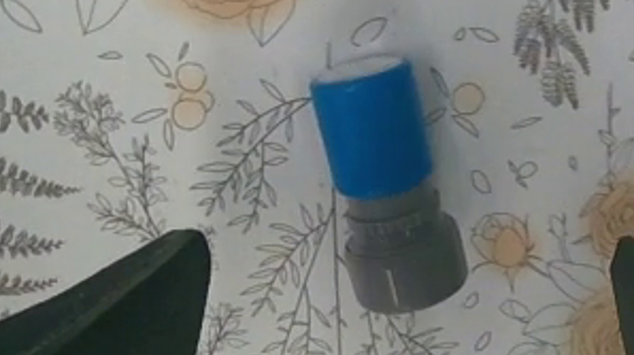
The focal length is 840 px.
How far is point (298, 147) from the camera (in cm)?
23.6
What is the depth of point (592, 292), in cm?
26.0
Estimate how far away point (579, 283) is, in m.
0.259
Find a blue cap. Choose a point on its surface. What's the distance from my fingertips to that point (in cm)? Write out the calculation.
Where the fingertips would meet: pixel (407, 249), depth: about 14.9 cm
Blue cap: pixel (369, 107), depth: about 20.6 cm
Forward = object depth - fingertip depth = 20.6 - 14.9 = 5.7 cm
Right of the fingertips: about -1.0 cm
Down from the fingertips: about -2.8 cm
Total distance = sqrt(forward^2 + right^2 + down^2) = sqrt(5.7^2 + (-1.0)^2 + (-2.8)^2) = 6.4 cm
